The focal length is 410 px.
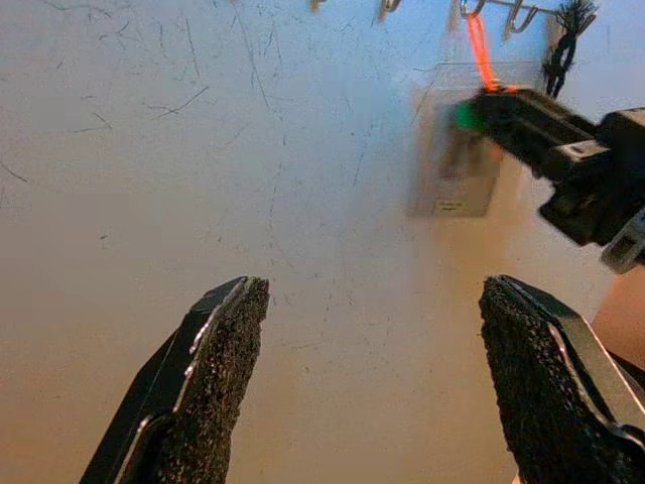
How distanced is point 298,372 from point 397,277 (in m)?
0.106

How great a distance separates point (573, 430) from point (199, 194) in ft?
0.684

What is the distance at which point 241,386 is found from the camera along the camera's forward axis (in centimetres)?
9.7

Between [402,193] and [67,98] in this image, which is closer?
[67,98]

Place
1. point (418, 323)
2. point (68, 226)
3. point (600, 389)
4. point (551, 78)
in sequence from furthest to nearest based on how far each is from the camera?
1. point (418, 323)
2. point (551, 78)
3. point (68, 226)
4. point (600, 389)

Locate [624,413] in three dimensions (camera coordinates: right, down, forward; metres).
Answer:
(0.046, 0.027, 0.064)

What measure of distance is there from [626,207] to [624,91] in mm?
147

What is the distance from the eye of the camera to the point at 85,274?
234 millimetres

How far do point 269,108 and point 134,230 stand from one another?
0.102 meters

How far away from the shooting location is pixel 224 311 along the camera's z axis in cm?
8.6

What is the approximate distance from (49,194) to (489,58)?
0.257 meters

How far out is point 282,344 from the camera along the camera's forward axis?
301 millimetres

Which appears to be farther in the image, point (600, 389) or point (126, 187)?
point (126, 187)

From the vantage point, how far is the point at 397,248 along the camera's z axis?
0.955 ft

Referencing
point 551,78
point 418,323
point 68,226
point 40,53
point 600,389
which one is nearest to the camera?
point 600,389

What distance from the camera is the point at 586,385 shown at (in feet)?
0.227

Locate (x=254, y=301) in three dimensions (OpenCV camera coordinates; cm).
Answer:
(-1.8, 1.5, 10.3)

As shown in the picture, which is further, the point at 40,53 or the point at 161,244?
the point at 161,244

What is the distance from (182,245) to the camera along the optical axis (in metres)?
0.244

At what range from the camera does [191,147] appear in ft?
0.724

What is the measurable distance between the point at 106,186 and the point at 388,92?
0.164m

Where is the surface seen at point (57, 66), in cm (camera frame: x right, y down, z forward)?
(-12.3, -8.0, 18.6)

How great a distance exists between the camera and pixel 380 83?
23.5 cm
